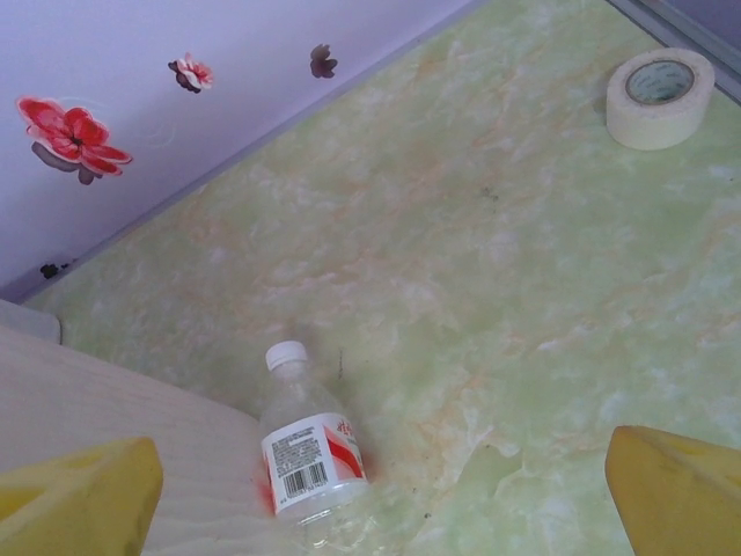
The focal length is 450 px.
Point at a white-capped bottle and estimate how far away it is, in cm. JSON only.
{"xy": [309, 446], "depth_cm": 29.6}
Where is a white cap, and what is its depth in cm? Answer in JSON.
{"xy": [284, 352], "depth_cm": 35.4}
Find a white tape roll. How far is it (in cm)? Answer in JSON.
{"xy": [660, 92], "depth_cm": 34.0}
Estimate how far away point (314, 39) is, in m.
0.50
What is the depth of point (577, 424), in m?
0.29
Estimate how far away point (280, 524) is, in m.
0.30
